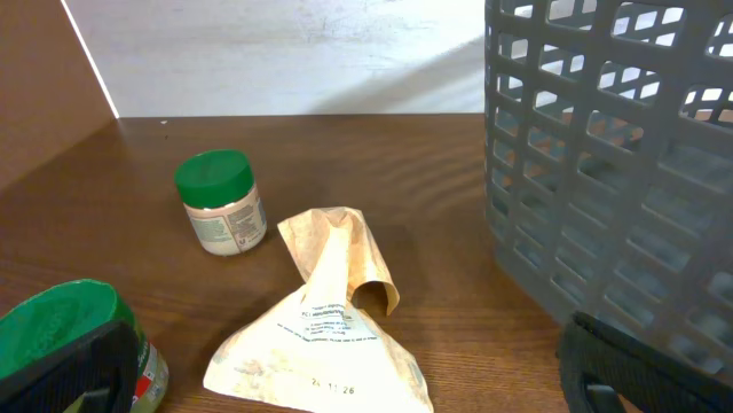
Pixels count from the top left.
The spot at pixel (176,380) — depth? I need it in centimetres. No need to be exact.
26 cm

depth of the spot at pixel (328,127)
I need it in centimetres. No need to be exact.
59 cm

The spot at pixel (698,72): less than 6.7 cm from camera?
no

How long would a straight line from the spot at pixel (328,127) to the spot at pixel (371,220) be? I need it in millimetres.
246 mm

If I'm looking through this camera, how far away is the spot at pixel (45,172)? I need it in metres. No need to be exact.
0.53 m

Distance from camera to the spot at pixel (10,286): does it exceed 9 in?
yes

